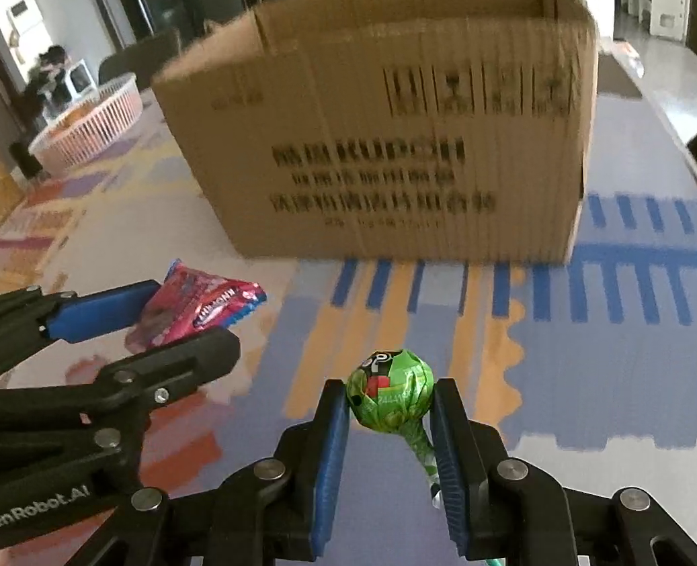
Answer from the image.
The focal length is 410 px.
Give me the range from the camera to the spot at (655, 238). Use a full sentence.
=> The distance between the lens and the spot at (655, 238) is 0.222 metres.
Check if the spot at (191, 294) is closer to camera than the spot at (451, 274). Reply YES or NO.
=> YES
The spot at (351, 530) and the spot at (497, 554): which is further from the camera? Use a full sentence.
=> Between the spot at (351, 530) and the spot at (497, 554), the more distant from the lens is the spot at (351, 530).
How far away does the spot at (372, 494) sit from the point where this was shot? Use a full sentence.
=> The camera sees the spot at (372, 494) at a depth of 0.177 metres.
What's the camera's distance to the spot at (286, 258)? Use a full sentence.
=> The camera's distance to the spot at (286, 258) comes out to 0.296 metres.
